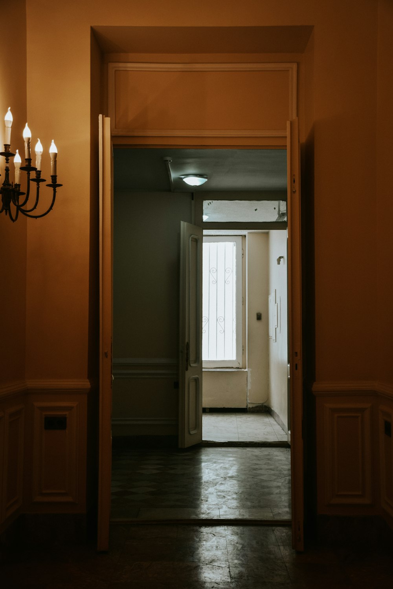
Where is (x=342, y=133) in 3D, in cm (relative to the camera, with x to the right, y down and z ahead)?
(93, -103, 329)

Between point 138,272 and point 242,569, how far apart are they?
3.80 m

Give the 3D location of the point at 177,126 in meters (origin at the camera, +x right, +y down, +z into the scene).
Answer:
(-0.13, -1.16, 3.54)

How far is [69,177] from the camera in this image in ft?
10.7

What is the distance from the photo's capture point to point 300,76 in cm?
357

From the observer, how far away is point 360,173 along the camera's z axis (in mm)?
3291

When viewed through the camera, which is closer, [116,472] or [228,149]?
[228,149]

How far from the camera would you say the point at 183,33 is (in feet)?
11.0

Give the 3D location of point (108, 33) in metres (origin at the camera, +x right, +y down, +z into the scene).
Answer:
(-0.57, -1.69, 3.33)

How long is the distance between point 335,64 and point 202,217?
299 centimetres

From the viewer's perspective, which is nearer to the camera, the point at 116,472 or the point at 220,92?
the point at 220,92

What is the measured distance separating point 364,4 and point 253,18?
2.35 feet

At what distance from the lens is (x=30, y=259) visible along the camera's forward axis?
10.7ft

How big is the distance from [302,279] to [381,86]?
1323 millimetres

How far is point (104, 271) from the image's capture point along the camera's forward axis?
119 inches

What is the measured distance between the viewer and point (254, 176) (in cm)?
563

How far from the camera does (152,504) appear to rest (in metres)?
3.83

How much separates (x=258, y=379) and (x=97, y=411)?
4845 millimetres

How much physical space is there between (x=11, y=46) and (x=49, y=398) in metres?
2.14

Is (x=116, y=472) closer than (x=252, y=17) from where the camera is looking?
No

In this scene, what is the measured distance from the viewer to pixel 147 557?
292 cm
